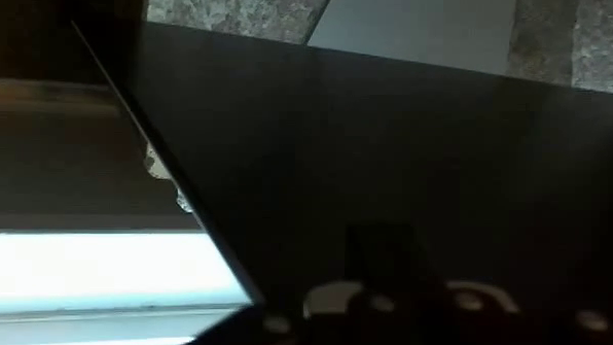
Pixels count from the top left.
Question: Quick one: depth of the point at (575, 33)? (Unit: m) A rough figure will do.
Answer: Looks like 0.70 m.

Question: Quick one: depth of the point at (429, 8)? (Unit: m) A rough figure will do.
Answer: Looks like 0.63 m.

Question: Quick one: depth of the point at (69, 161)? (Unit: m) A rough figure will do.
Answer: Looks like 0.86 m.

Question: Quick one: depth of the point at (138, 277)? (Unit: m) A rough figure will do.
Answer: Looks like 0.70 m.

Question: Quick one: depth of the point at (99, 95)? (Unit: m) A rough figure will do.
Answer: Looks like 1.09 m.

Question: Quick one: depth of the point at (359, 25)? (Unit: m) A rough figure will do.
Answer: Looks like 0.62 m.

